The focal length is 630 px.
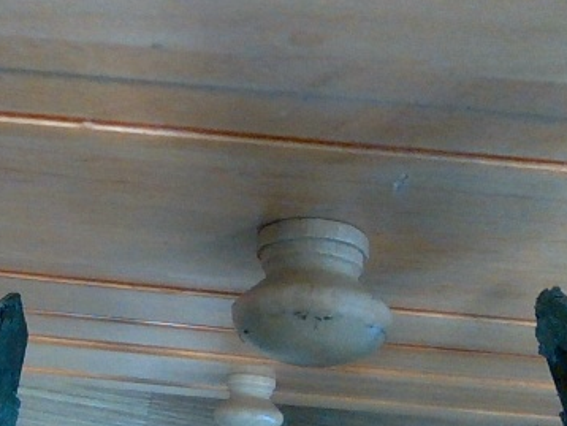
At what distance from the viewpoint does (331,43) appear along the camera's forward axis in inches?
2.49

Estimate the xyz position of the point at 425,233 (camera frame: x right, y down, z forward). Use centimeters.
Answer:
(2.3, 0.3, 10.5)

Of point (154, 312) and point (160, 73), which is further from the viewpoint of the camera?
point (154, 312)

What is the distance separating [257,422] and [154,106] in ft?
0.639

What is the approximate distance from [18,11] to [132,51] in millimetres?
12

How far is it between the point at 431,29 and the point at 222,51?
2.1cm

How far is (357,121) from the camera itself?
75 millimetres

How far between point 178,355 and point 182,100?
159 mm

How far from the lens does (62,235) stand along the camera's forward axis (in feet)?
0.361

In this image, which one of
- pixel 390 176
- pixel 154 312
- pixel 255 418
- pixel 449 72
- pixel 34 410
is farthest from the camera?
pixel 34 410

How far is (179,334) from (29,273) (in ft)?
0.184

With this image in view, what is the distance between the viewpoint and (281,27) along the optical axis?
0.061 m

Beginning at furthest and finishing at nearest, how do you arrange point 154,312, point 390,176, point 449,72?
point 154,312 > point 390,176 > point 449,72

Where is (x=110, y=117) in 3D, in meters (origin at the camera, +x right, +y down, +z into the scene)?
(-0.021, -0.012, 0.075)

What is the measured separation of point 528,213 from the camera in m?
0.096

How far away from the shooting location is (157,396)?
41.4cm

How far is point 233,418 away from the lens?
0.800 feet

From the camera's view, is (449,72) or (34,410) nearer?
(449,72)

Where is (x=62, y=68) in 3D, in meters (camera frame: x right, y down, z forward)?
(-0.024, -0.016, 0.066)

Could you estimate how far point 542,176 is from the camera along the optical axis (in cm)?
8.6

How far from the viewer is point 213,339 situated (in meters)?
0.183

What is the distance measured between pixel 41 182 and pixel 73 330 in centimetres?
10.3
